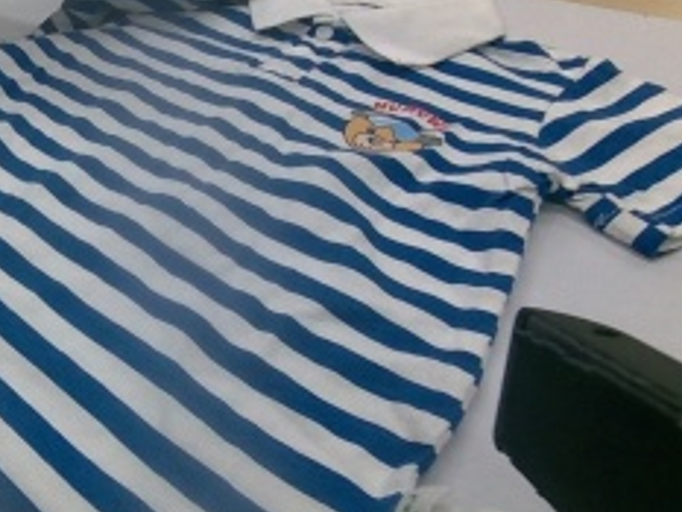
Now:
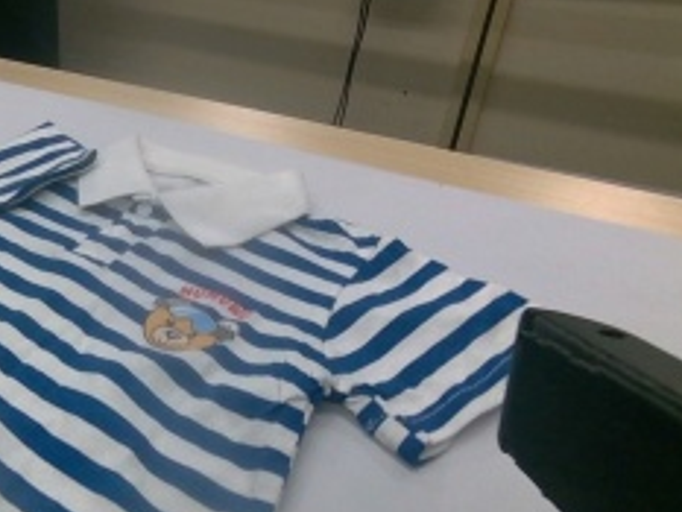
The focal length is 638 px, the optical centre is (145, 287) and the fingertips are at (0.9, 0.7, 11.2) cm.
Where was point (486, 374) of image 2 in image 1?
out of view
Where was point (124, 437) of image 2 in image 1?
[349, 218]
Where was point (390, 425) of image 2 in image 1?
[625, 219]
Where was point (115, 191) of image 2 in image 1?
[293, 13]
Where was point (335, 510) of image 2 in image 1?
[573, 287]
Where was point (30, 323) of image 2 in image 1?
[229, 127]
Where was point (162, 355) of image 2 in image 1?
[372, 154]
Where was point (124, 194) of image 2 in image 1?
[303, 16]
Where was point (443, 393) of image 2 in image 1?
[679, 195]
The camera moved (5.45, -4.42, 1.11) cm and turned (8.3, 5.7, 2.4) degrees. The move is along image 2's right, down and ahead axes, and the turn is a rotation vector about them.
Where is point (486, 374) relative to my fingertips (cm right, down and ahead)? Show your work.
Match in image 1: out of view, so can't triangulate
Depth by eye ≈ 23.8 cm
Right of the camera = (x - centre x) * depth / focal length = (486 - 145) * 23.8 / 638 = 12.7 cm
Down from the camera = (y - centre y) * depth / focal length = (374 - 287) * 23.8 / 638 = 3.2 cm
Offset = (right, down, depth) - fingertips = (12.7, 3.2, 23.8) - (0.9, 0.7, 11.2) = (11.8, 2.5, 12.6) cm
Would closing now pinch that exact spot? no
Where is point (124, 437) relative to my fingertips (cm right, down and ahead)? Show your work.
Match in image 1: (349, 218)
Lens distortion: small
With the camera's turn undone = (349, 218) rotated by (-8.3, -5.7, -2.4) degrees = (279, 304)
Parallax in x = 279 - 124 = 155 px
Pixels from centre = 279 - 145 = 134 px
Depth = (focal length * move right - pixels from centre * move ahead) / parallax = (638 * 5.45 - 134 * 1.11) / 155 = (3477.1 - 148.74) / 155 = 3328.36 / 155 = 21.5 cm
Right of the camera = (x - centre x) * depth / focal length = (124 - 145) * 21.5 / 638 = -0.7 cm
Down from the camera = (y - centre y) * depth / focal length = (437 - 287) * 21.5 / 638 = 5.1 cm
Offset = (right, down, depth) - fingertips = (-0.7, 5.1, 21.5) - (0.9, 0.7, 11.2) = (-1.6, 4.4, 10.3) cm
Would closing now pinch that exact spot? no
